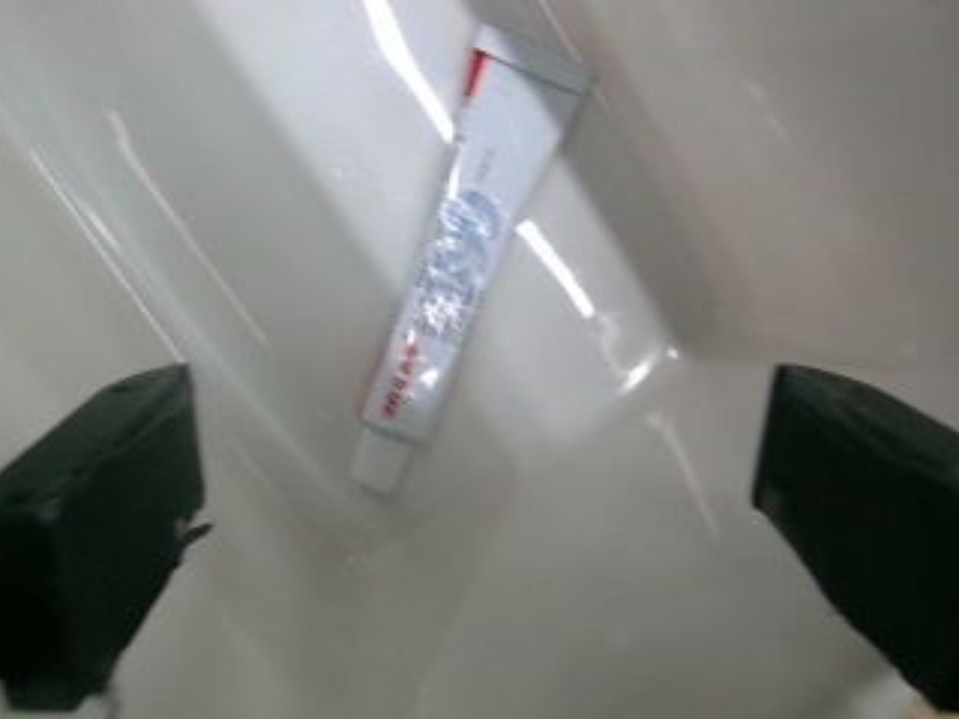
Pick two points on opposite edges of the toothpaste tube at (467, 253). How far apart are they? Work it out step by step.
True size ≈ 14.1 cm
Opposite edges: (388, 491), (537, 45)
Size in pixels = √((537 - 388)² + (491 - 45)²) = 470 px
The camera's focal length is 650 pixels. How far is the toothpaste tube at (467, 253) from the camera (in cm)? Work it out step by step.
Depth = focal length × true size / size in pixels = 650 × 14.1 / 470 = 19.5 cm
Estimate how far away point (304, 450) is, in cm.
20.5
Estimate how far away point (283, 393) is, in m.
0.20
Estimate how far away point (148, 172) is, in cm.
19.3
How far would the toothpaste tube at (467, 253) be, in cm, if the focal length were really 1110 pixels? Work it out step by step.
Depth = focal length × true size / size in pixels = 1110 × 14.1 / 470 = 33.3 cm
